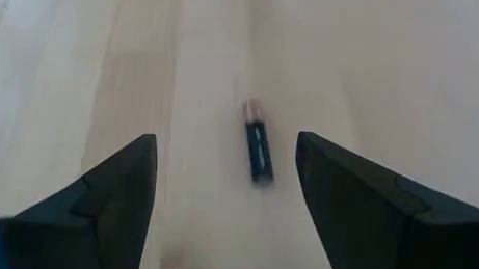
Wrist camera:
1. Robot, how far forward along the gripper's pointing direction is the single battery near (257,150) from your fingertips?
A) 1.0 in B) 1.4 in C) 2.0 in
C)
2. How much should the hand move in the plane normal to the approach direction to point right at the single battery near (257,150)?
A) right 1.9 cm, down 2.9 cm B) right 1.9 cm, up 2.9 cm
A)
